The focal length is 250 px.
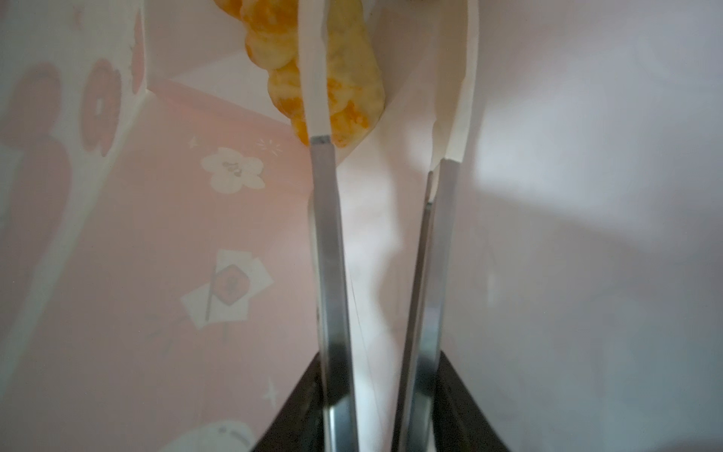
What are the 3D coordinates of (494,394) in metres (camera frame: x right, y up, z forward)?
(0.053, -0.076, 0.117)

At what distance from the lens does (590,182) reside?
0.09 meters

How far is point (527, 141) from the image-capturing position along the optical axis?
0.335 ft

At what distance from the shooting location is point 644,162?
84 mm

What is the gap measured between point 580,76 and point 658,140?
3.3cm

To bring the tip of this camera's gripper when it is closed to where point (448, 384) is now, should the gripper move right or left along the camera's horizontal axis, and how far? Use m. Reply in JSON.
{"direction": "right", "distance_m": 0.022}

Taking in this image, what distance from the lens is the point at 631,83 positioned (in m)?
0.09

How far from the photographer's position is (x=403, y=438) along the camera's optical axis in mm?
81

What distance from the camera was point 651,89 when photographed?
3.36 inches

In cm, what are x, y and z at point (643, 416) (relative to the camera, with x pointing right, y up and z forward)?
(9.2, -6.5, 8.8)

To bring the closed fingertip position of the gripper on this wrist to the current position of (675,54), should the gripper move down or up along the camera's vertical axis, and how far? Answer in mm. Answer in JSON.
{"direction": "up", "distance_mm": 101}

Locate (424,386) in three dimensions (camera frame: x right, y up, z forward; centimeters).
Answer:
(1.5, -5.2, 8.4)

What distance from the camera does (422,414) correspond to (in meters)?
0.08

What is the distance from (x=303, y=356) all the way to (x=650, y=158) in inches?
9.12

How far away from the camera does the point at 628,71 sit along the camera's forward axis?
89mm

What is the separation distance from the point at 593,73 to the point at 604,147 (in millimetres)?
27

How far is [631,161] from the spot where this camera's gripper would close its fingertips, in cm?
11.1

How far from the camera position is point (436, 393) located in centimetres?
8.3

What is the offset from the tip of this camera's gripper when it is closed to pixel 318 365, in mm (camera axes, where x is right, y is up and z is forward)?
(-20, 3, -7)

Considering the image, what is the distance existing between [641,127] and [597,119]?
1.2cm

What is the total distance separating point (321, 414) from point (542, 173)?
11.2 centimetres

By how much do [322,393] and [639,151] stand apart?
12.9 cm
